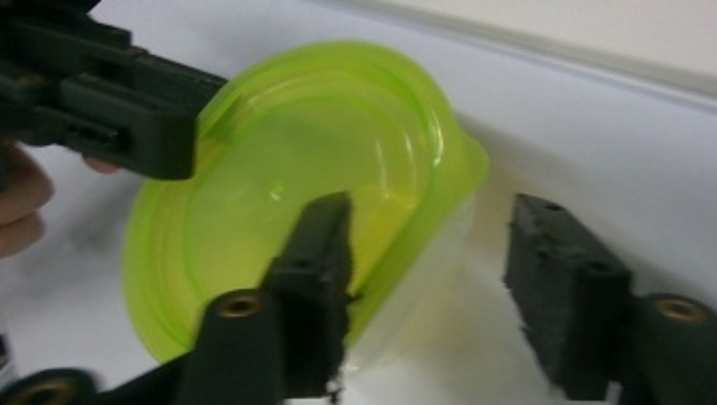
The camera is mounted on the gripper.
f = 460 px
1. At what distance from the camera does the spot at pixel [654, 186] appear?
The depth is 141 mm.
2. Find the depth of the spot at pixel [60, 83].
It's about 142 mm away.
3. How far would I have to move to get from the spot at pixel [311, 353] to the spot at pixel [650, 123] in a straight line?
143 mm
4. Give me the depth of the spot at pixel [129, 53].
I'd say 173 mm.
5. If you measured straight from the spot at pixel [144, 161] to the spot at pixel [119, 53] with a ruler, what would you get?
Straight line: 55 mm.
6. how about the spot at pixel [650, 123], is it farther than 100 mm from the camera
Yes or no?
yes
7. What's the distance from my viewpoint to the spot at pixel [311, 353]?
76 mm from the camera.
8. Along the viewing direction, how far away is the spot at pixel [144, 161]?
The depth is 143 mm.
